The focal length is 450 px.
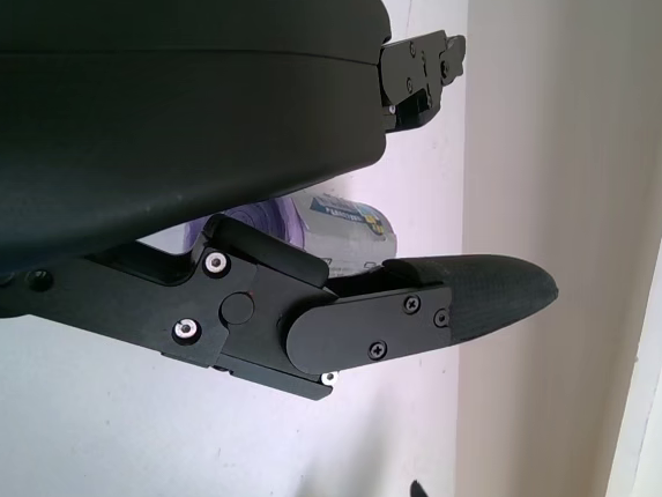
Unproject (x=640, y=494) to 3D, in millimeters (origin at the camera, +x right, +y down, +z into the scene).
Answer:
(359, 285, 512)

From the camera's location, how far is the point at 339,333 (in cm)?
8.7

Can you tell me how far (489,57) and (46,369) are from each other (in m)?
0.49

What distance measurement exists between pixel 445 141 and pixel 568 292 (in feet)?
0.77

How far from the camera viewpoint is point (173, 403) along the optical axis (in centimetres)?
17.9

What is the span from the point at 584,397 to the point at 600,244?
0.620 ft

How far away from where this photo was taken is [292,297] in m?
0.08

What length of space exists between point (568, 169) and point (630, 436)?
0.31m

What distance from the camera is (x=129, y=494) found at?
16.5cm

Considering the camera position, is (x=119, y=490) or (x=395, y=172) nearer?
(x=119, y=490)

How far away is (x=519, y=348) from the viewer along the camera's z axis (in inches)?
21.50

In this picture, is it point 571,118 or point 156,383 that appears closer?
point 156,383

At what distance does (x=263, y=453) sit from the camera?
0.23m

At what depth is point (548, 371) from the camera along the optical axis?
1.780 ft

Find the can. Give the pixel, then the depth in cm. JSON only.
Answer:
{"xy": [346, 223], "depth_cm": 19.5}

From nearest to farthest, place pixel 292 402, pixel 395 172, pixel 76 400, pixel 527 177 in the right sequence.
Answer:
1. pixel 76 400
2. pixel 292 402
3. pixel 395 172
4. pixel 527 177

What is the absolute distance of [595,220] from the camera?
0.49 meters

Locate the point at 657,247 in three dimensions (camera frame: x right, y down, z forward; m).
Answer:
(0.350, -0.001, 0.472)
